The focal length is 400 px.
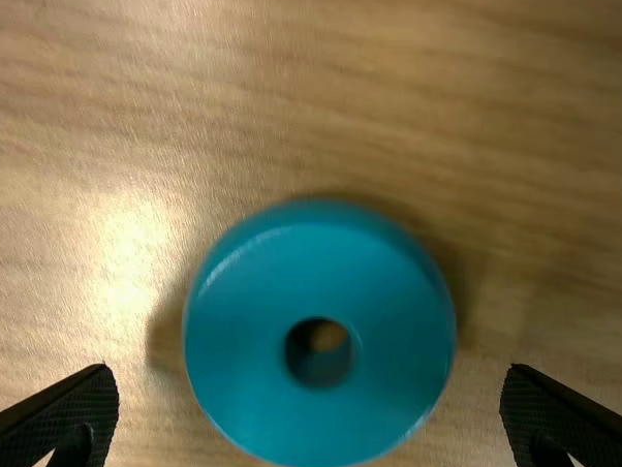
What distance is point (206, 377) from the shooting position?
0.084m

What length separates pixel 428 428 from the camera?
10.6cm

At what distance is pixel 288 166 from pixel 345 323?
3.9 centimetres

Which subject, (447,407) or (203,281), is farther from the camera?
(447,407)

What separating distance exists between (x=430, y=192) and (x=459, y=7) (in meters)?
0.041

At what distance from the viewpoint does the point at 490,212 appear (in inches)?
3.76

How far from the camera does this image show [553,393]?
0.245 feet

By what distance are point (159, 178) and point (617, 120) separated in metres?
0.107

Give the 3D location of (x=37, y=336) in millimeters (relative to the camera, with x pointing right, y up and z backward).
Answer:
(-72, -27, -104)

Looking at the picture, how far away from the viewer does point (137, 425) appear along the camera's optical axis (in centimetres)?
10.8

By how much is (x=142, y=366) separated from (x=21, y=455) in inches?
1.56

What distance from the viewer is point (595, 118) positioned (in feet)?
0.300

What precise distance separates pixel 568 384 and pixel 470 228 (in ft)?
0.164

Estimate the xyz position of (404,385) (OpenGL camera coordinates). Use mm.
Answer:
(20, -32, -83)

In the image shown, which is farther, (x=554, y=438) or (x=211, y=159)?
(x=211, y=159)

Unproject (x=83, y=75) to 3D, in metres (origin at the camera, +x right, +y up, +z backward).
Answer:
(-0.053, 0.037, -0.092)

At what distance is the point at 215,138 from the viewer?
94mm

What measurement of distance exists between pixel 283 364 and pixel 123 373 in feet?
0.166

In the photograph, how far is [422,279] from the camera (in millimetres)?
79

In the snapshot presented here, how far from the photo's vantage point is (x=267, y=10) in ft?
0.292
